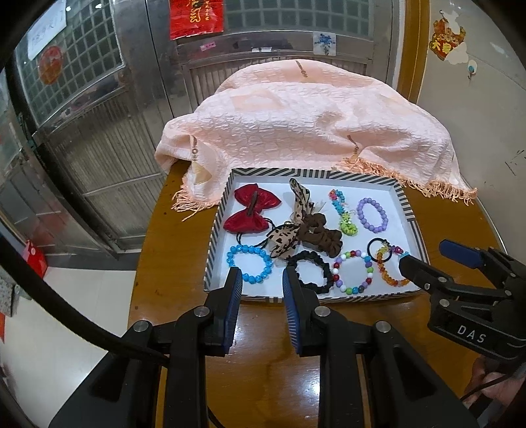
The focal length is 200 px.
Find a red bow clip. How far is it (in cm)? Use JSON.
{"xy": [252, 197], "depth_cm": 34.1}
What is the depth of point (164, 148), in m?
0.361
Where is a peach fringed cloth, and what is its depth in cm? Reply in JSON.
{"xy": [289, 113], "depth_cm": 35.4}
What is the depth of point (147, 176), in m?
0.805
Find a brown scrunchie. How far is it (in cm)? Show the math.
Location: (311, 232)
Edges: (301, 222), (342, 244)
Span in pixels = sqrt((342 - 301)^2 + (244 - 222)^2) = 47 px
True span: about 7.1 cm
Distance from the camera = focal length * true span / span in pixels = 200 * 7.1 / 47 = 30.2 cm
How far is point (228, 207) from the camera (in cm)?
34.0
